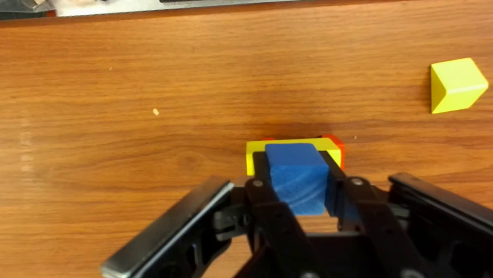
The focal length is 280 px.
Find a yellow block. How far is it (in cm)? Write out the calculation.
Position in the image: (459, 83)
Edges: (453, 60), (461, 108)
Size in the image = sqrt((461 - 453)^2 + (108 - 60)^2) = 49 px
Physical size: about 3.8 cm
Depth = focal length * physical size / size in the image = 280 * 3.8 / 49 = 21.7 cm
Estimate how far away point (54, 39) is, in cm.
22.7
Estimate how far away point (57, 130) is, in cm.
24.4
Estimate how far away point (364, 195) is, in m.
0.115
